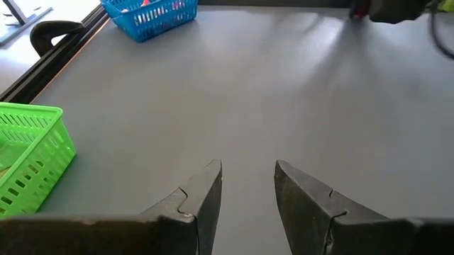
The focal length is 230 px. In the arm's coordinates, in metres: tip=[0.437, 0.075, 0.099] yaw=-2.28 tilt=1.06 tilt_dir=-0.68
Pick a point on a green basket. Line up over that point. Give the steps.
Green basket: pixel (37, 147)
Spot straight below the gripper: (247, 236)
Gap right in the picture ~ -0.174 m
Gap up in the picture ~ 0.056 m
Picture right, in the arm's axes = (cos(yaw), sin(yaw)) = (cos(-2.28), sin(-2.28)) = (-0.651, -0.759)
Picture up, in the arm's axes = (-sin(yaw), cos(yaw)) = (0.759, -0.651)
Move = gap right * picture right + gap up * picture up = -0.174 * (-0.651, -0.759) + 0.056 * (0.759, -0.651) = (0.156, 0.096) m
Target = tip + move = (0.437, 0.075) + (0.156, 0.096) = (0.593, 0.171) m
Distance to move = sqrt(0.156**2 + 0.096**2) = 0.183 m
Already lined up (within 0.02 m)? 0.183 >= 0.02, so no
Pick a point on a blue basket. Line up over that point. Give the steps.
Blue basket: pixel (149, 20)
Spot straight below the gripper: (247, 236)
Gap right in the picture ~ -0.145 m
Gap up in the picture ~ 0.322 m
Picture right, in the arm's axes = (cos(yaw), sin(yaw)) = (cos(-2.28), sin(-2.28)) = (-0.651, -0.759)
Picture up, in the arm's axes = (-sin(yaw), cos(yaw)) = (0.759, -0.651)
Move = gap right * picture right + gap up * picture up = -0.145 * (-0.651, -0.759) + 0.322 * (0.759, -0.651) = (0.339, -0.100) m
Target = tip + move = (0.437, 0.075) + (0.339, -0.100) = (0.776, -0.025) m
Distance to move = sqrt(0.339**2 + (-0.100)**2) = 0.353 m
Already lined up (within 0.02 m)? 0.353 >= 0.02, so no
